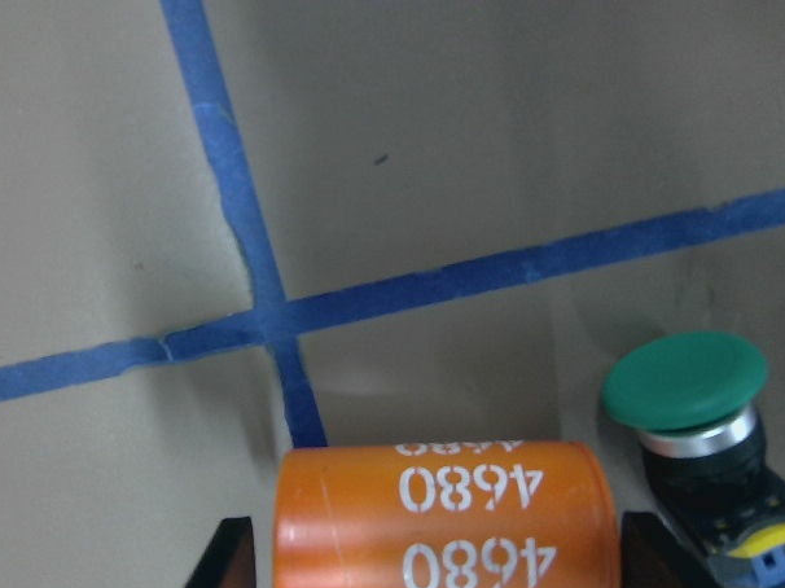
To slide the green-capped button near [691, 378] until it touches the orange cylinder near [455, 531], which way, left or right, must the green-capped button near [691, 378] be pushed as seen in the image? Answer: left
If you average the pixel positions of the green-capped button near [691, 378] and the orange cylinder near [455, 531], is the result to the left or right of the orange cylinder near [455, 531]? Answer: right
